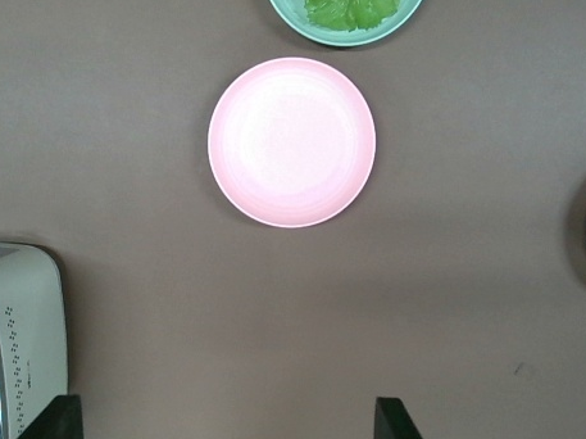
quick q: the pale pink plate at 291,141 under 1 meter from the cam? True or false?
true
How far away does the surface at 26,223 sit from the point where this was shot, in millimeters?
~616 millimeters
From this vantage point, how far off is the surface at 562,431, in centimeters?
~69.2 centimeters
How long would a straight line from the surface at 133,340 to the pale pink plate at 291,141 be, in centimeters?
~33.3 centimeters
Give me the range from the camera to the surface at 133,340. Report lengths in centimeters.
~64.5 centimeters
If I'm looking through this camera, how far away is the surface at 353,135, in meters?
~0.622 meters
